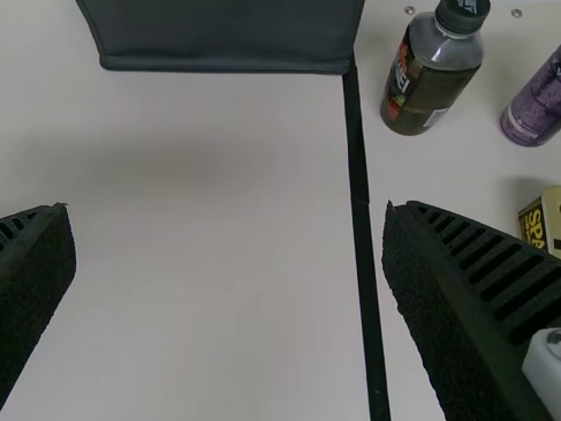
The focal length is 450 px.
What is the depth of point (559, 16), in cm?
59.5
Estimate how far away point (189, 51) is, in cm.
51.9
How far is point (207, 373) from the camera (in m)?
0.404
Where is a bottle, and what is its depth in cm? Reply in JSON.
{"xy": [438, 60], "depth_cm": 39.8}
